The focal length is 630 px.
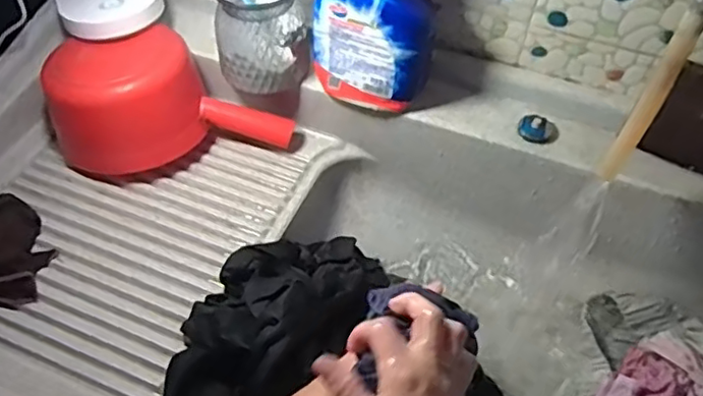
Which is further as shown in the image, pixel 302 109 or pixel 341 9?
pixel 302 109

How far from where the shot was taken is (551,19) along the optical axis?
66.5 centimetres

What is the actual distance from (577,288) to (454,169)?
0.212 metres

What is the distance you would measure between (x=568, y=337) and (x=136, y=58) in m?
0.611

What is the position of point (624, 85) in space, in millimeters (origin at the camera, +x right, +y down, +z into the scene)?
(288, -119, 689)

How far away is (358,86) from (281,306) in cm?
28.3

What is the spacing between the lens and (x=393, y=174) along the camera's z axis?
79.4 centimetres

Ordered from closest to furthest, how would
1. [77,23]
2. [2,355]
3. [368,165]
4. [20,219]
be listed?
[2,355] → [20,219] → [77,23] → [368,165]

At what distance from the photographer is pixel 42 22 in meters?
0.769

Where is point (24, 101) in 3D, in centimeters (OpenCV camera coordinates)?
(-39.1, -11.5, 74.2)

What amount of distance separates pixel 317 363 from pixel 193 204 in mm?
317

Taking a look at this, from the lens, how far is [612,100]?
69.6 cm

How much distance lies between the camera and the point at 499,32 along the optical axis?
703 millimetres

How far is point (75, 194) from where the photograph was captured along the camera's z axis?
705 mm

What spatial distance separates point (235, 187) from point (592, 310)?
0.450 metres

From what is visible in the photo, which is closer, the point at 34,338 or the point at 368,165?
the point at 34,338

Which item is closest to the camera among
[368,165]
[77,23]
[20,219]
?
[20,219]

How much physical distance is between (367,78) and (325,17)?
80 millimetres

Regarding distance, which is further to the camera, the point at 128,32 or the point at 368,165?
the point at 368,165

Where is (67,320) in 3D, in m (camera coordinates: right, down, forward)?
(-0.280, 0.120, 0.598)

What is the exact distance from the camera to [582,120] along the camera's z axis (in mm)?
703

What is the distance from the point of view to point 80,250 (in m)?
0.653

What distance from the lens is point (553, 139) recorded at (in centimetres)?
69.6
